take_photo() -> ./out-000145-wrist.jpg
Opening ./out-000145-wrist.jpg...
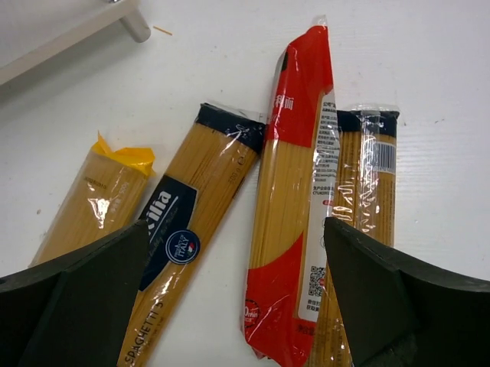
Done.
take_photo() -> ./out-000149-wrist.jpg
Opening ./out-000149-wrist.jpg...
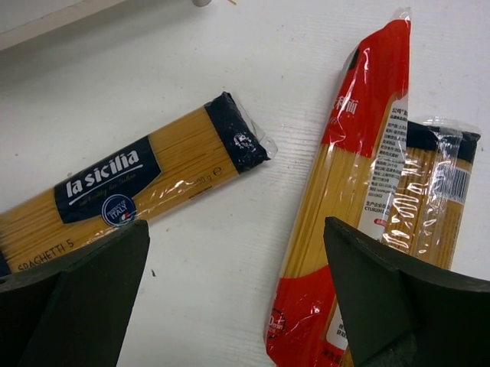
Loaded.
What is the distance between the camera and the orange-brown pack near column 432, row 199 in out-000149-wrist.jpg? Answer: Roughly 23.8 cm
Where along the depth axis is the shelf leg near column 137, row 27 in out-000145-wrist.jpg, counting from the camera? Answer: Roughly 34.6 cm
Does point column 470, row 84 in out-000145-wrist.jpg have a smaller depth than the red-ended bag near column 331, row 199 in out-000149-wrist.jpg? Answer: No
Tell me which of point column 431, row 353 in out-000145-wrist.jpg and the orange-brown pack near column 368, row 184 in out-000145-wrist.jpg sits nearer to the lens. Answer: Point column 431, row 353 in out-000145-wrist.jpg
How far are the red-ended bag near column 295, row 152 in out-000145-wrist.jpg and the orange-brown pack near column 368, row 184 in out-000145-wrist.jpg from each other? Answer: Roughly 7.1 cm
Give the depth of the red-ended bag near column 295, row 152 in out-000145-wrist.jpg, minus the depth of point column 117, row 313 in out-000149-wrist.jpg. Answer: 15.0 cm
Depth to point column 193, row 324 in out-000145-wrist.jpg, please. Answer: Roughly 28.2 cm
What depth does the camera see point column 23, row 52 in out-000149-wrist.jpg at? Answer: Roughly 34.7 cm
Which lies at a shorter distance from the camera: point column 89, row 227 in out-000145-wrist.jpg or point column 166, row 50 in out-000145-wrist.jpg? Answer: Point column 89, row 227 in out-000145-wrist.jpg
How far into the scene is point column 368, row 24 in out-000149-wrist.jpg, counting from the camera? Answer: Roughly 30.3 cm
